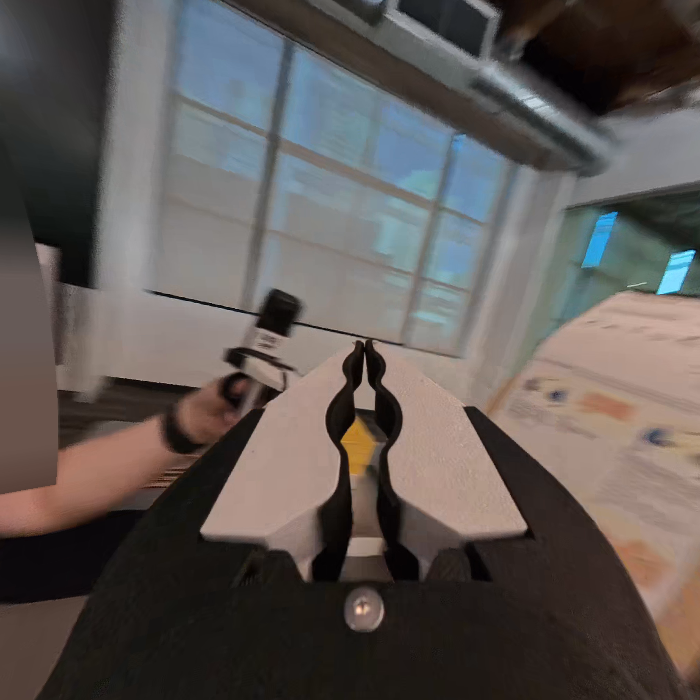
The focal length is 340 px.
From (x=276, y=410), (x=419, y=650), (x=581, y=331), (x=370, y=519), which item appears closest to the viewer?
(x=419, y=650)

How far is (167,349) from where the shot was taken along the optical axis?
2827 millimetres

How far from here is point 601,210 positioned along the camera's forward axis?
145.92 inches

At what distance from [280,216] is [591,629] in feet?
10.447

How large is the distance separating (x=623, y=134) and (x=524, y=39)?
1149 millimetres

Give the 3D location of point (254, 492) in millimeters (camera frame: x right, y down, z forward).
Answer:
(-20, 31, 71)

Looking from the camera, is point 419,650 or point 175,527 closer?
point 419,650

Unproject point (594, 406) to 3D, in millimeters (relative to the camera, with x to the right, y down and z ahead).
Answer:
(307, 73, 406)

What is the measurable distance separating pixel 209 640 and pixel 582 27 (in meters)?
3.890

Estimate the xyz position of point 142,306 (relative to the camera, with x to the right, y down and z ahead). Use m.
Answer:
(-1.565, -0.310, 2.724)

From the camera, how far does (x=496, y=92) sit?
2.444 metres

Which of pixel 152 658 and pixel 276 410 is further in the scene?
pixel 276 410

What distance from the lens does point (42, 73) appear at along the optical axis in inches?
46.73

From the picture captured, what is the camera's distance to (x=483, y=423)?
8.7 cm

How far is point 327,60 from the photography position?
283.1cm

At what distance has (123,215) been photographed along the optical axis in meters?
2.572

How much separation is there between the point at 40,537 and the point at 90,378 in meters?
2.655

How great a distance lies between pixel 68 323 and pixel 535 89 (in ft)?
11.848

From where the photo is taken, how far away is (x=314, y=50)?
2785 mm

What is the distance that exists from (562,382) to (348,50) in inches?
127.86

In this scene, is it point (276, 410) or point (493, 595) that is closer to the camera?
point (493, 595)

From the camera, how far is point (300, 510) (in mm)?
67

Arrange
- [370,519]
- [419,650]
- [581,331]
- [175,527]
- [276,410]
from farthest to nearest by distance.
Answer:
[370,519]
[581,331]
[276,410]
[175,527]
[419,650]
